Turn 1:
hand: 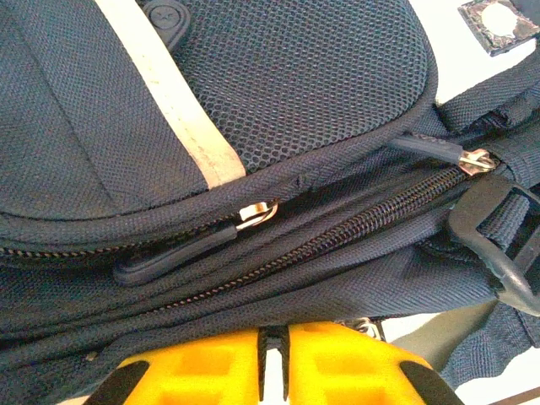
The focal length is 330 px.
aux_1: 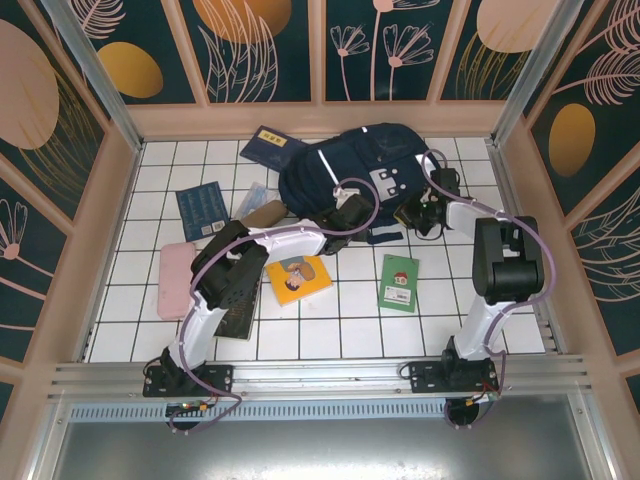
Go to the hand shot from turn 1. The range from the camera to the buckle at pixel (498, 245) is 94 mm.
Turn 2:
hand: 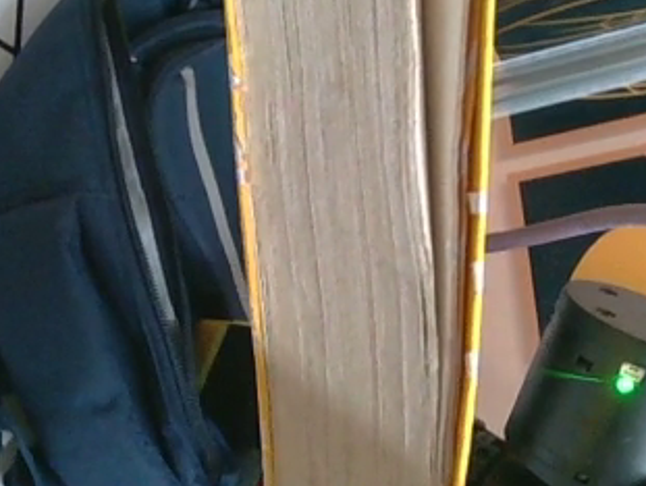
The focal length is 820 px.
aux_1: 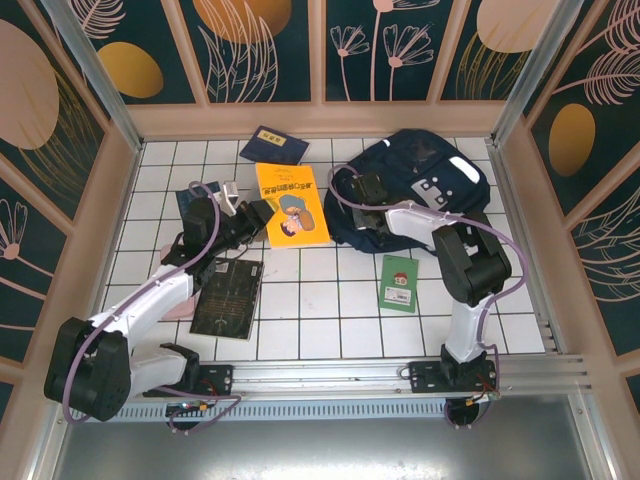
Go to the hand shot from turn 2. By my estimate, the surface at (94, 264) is 290 mm from the camera.
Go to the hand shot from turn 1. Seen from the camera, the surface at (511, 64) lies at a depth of 129 mm.
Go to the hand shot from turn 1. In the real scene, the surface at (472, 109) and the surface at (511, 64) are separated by 28 mm, point to point.
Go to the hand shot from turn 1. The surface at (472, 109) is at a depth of 123 mm.
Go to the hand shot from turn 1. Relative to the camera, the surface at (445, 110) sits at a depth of 126 mm.
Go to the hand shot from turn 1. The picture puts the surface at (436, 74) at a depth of 111 mm.
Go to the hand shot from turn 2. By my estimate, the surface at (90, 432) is 290 mm from the camera.
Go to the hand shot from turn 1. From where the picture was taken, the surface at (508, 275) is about 88 mm away.
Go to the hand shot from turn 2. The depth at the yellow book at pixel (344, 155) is 62 mm.
